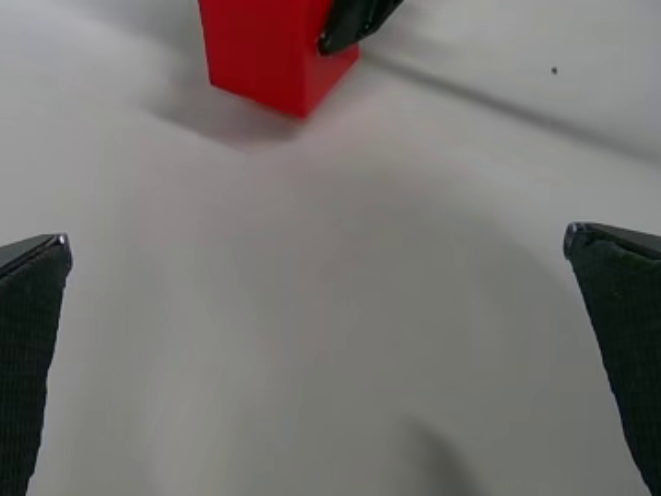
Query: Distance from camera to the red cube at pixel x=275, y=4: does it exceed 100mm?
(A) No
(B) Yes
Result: B
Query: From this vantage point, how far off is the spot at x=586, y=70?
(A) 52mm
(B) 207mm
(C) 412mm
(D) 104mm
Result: B
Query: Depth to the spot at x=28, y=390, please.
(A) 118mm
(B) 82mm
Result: B
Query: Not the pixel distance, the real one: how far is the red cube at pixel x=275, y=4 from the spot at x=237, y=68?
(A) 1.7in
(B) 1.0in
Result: B
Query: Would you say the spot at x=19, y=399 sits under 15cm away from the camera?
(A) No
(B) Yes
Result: B
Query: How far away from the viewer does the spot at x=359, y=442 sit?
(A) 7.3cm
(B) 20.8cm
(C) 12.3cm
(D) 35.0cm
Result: C
